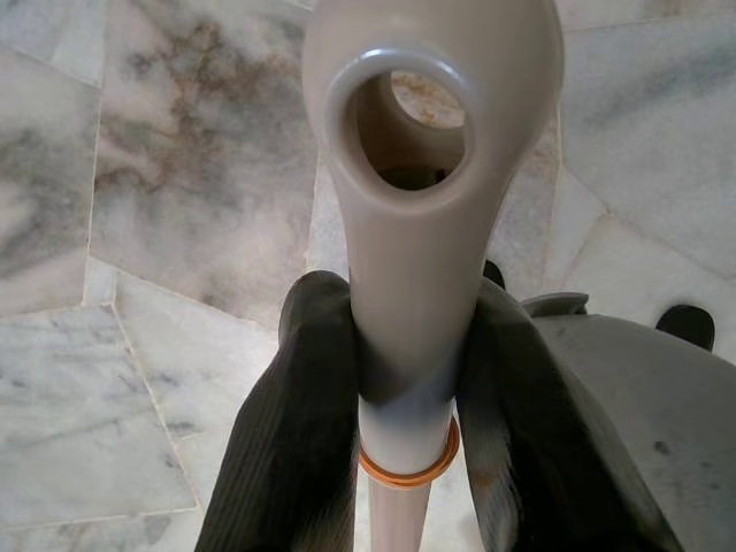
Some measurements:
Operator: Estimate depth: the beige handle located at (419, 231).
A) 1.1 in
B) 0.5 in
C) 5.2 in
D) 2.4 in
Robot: D
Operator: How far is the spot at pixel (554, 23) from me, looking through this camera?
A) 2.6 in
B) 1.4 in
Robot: A
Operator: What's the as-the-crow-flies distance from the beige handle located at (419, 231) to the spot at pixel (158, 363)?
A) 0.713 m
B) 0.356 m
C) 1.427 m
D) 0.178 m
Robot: A
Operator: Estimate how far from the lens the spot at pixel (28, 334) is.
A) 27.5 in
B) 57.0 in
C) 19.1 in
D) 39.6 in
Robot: A
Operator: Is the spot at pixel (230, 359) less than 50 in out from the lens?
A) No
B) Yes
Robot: B
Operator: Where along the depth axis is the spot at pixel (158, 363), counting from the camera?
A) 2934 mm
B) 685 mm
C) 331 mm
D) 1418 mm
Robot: B
